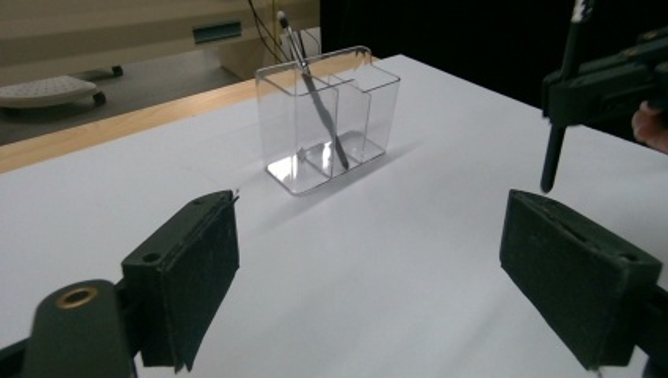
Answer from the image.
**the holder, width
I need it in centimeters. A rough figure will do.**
It measures about 13 centimeters.

